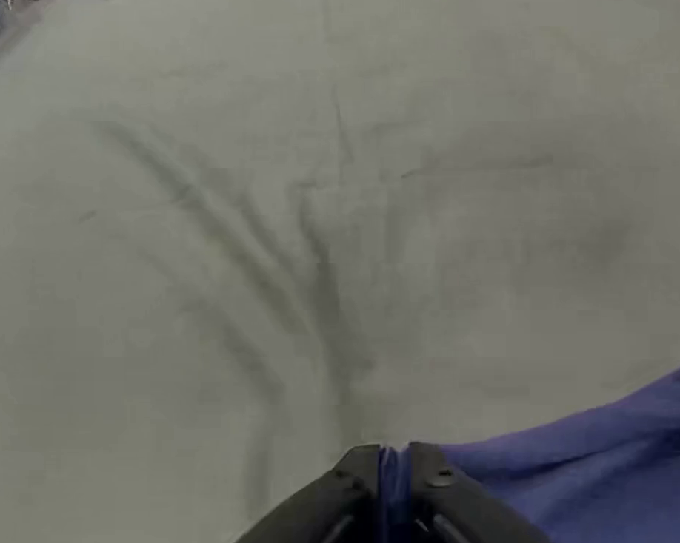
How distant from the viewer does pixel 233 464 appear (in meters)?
0.210

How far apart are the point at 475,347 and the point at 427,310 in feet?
0.121

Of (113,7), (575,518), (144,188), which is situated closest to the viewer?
(575,518)

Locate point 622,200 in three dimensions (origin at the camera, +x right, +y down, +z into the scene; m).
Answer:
(0.227, -0.057, 0.286)

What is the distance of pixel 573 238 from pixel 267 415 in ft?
0.774

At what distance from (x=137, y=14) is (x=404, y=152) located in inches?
23.00

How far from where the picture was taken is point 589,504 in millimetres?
136

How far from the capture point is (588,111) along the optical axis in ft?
1.148

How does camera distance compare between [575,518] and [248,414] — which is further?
[248,414]

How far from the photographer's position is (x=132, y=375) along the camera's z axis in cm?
24.2

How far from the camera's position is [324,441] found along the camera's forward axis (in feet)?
0.701

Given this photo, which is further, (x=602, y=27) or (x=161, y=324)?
(x=602, y=27)

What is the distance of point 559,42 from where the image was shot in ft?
1.418

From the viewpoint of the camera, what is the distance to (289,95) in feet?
1.260

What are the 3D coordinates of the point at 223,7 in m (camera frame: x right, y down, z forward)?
(-0.185, -0.392, 0.541)

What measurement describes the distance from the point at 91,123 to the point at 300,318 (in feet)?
1.145

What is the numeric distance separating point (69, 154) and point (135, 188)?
0.411ft

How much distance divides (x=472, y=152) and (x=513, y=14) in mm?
329

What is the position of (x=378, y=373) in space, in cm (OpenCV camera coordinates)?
(2.1, 5.7, 23.2)

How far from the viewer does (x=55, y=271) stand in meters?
0.293

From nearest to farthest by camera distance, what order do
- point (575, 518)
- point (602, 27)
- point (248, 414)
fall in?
1. point (575, 518)
2. point (248, 414)
3. point (602, 27)

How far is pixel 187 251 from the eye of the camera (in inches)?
11.42
